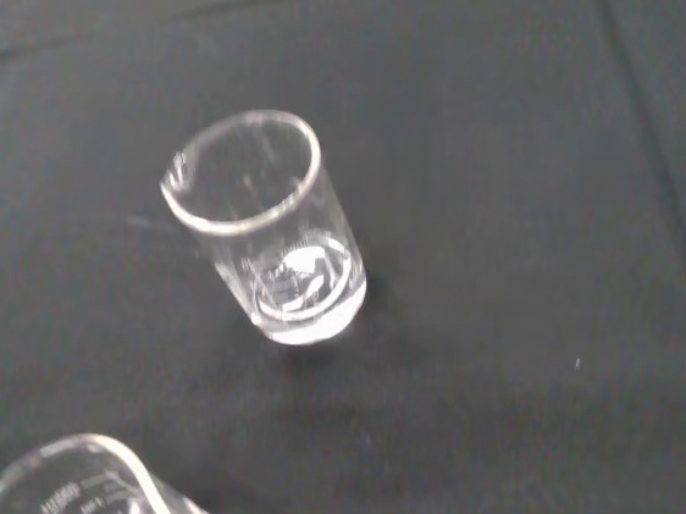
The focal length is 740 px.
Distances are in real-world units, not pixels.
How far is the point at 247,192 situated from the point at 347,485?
0.473ft

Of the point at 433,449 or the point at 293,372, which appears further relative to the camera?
the point at 293,372

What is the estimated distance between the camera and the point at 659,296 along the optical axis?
33.7 cm

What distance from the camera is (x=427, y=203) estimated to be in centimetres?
40.5

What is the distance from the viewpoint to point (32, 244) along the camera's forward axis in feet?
1.53

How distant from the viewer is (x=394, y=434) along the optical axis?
328 mm

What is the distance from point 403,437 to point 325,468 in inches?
1.45

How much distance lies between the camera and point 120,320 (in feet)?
1.34

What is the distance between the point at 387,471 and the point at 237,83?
0.30 metres

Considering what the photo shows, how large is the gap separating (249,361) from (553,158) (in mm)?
194

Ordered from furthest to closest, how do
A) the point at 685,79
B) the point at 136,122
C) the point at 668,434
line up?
the point at 136,122 → the point at 685,79 → the point at 668,434

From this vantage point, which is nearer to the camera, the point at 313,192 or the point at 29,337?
the point at 313,192

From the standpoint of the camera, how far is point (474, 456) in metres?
0.31

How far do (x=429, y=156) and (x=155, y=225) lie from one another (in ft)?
0.55

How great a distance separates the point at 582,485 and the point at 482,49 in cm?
28.3

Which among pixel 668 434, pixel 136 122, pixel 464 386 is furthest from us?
pixel 136 122

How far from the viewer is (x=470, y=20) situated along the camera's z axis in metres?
0.49

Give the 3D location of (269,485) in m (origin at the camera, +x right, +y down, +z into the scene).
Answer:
(-0.032, 0.101, 0.329)

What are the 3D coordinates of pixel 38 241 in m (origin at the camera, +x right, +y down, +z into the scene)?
(-0.187, -0.010, 0.465)

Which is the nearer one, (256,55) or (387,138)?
(387,138)

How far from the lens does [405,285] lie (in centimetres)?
37.5

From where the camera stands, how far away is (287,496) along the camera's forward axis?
323 millimetres

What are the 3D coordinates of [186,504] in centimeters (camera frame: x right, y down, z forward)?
(-5.5, 8.8, 26.5)
